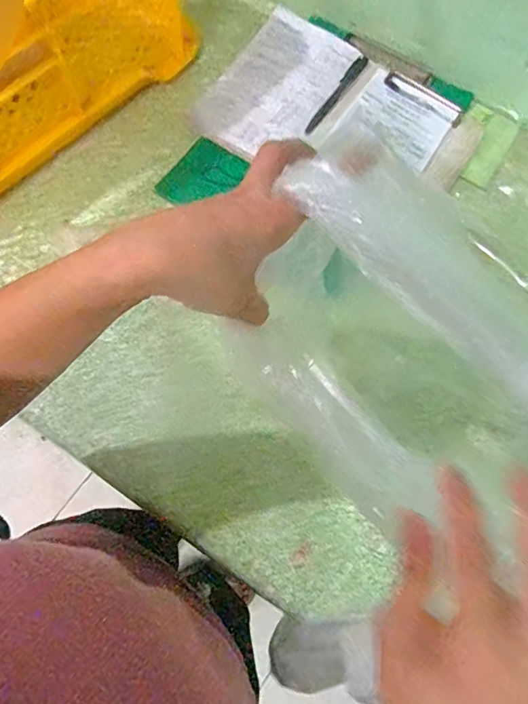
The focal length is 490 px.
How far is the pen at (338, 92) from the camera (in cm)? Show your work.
Edge pixels: (365, 56), (305, 136)
Physical size across the view: about 11.6 cm
Apparent size = sqrt((365 - 305)^2 + (136 - 56)^2) = 100 px
Distance = focal length * physical size / apparent size = 490 * 11.6 / 100 = 56.8 cm
